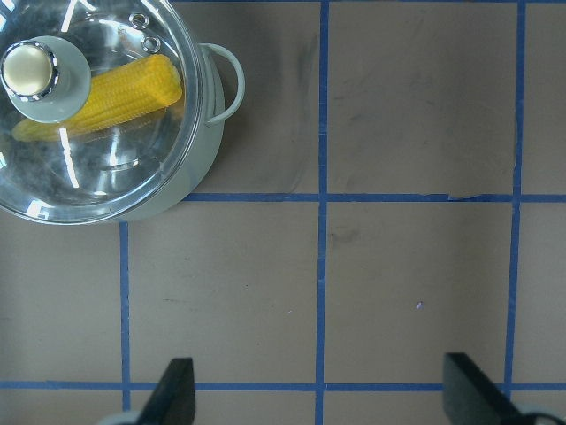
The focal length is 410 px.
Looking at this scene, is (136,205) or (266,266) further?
(266,266)

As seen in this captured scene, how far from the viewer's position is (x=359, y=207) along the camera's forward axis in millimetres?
494

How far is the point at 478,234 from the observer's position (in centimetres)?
49.7

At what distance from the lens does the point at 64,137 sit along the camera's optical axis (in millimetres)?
388

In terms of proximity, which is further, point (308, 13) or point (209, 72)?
point (308, 13)

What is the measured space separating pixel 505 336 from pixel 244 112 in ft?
1.38

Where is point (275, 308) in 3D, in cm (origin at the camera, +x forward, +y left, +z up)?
(50.3, 1.6, -12.1)

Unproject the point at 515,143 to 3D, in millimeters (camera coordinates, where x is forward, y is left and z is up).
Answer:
(490, -272, 79)

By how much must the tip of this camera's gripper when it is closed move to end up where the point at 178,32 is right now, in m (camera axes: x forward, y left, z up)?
(0.200, 0.108, 0.216)

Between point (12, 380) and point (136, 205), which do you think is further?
point (12, 380)

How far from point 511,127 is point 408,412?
37.1 centimetres

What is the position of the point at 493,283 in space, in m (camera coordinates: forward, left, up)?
(0.500, -0.252, -0.091)

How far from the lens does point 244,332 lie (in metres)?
0.51

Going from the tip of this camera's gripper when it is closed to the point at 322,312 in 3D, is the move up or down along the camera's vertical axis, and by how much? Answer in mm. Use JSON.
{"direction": "down", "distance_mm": 67}

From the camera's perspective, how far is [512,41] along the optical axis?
481mm

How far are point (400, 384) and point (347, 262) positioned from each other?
0.17 metres

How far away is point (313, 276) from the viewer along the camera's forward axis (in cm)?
50.0

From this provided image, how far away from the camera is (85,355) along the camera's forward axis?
506mm

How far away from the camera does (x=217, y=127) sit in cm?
41.9

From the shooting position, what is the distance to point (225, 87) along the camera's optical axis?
484mm

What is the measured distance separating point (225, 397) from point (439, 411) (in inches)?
10.52

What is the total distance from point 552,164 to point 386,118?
0.21 metres

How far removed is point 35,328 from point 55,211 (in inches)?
8.62

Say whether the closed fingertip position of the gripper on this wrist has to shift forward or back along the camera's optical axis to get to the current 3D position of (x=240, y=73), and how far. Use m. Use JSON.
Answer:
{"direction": "forward", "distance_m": 0.219}

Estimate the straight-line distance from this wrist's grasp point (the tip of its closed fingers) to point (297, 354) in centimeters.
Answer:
36.7
